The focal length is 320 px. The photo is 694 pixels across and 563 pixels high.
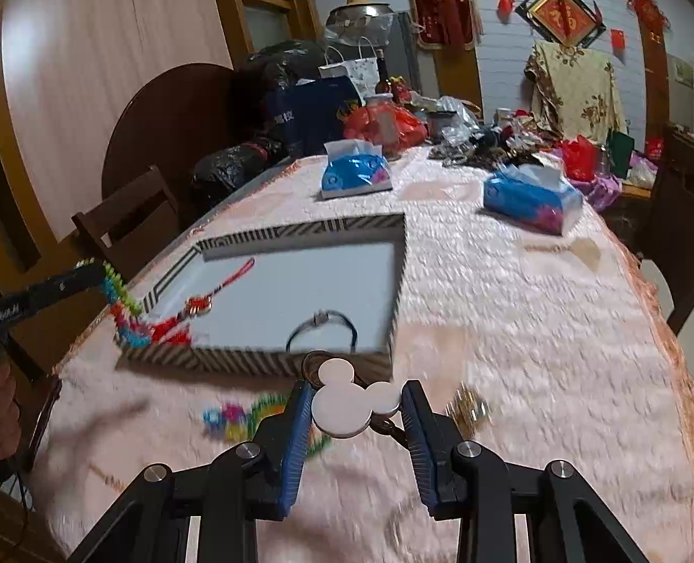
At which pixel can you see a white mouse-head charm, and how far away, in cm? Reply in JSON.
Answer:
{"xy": [343, 405], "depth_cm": 11.9}

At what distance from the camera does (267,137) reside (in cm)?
123.4

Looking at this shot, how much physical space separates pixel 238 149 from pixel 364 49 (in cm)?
122.2

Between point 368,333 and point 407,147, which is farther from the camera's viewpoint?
point 407,147

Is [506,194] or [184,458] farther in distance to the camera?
[506,194]

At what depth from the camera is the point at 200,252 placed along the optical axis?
0.48 m

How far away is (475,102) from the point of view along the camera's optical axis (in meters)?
2.25

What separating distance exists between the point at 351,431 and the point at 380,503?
0.09 meters

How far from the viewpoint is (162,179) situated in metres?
0.95

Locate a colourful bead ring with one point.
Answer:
(231,415)

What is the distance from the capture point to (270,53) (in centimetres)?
119.0

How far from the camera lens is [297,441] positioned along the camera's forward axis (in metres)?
0.08

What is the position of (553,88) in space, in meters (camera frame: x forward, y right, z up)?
(1.834, 1.690, 1.669)

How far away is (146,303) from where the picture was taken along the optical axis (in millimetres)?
360

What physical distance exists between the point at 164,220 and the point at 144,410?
2.931 feet

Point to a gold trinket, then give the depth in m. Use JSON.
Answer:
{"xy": [471, 410], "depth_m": 0.184}

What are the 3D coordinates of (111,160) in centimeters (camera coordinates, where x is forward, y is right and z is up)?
(85.8, -86.2, 47.0)

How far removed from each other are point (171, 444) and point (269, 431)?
20.5 cm

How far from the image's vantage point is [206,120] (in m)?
1.21

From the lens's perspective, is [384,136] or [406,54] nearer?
[384,136]
